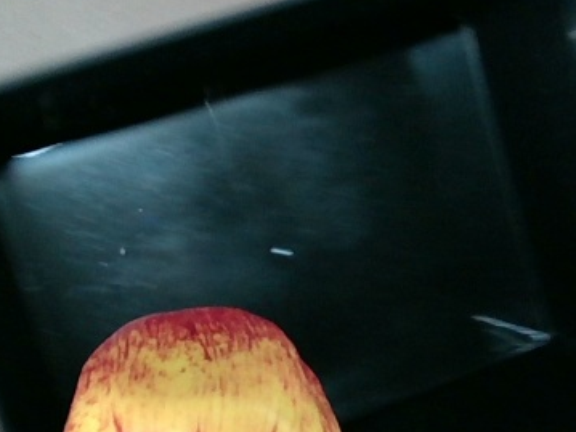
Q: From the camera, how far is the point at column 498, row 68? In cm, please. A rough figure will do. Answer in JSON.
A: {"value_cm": 39}
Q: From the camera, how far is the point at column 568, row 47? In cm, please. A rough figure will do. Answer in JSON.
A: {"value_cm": 34}
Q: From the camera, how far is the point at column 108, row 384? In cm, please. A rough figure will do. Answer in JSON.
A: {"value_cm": 13}
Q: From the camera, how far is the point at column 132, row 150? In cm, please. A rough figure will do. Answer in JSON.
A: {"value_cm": 36}
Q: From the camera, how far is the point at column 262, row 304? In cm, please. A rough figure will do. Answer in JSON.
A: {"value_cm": 37}
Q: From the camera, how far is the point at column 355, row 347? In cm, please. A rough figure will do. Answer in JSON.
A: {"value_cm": 39}
